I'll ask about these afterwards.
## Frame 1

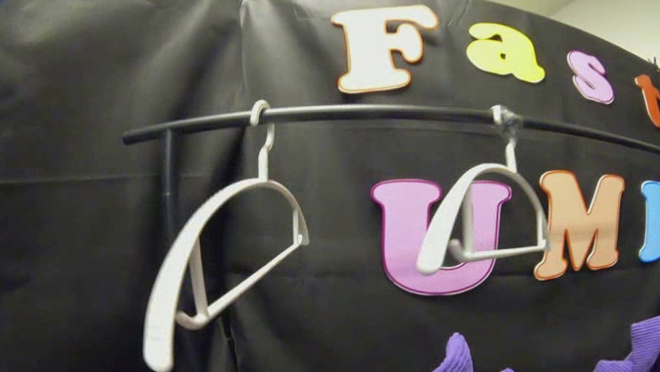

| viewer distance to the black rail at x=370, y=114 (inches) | 11.7 |
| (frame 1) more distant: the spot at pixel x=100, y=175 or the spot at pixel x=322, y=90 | spot at pixel x=322, y=90 |
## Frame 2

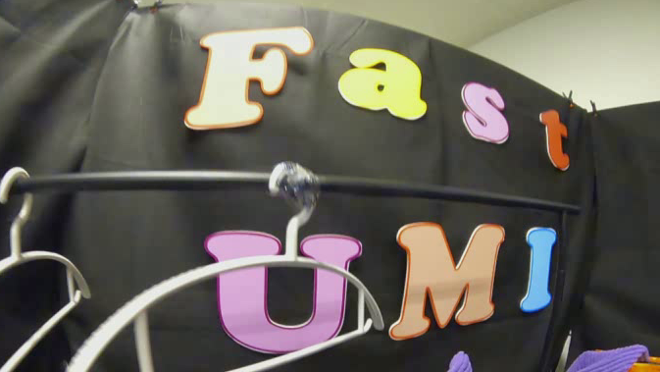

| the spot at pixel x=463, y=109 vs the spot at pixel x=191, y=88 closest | spot at pixel x=191, y=88 |
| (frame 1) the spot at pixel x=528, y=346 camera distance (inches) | 21.9 |
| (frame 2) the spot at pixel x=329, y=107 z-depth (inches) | 26.8 |
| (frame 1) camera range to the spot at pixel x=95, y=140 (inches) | 12.8 |
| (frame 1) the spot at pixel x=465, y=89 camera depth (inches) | 26.6 |
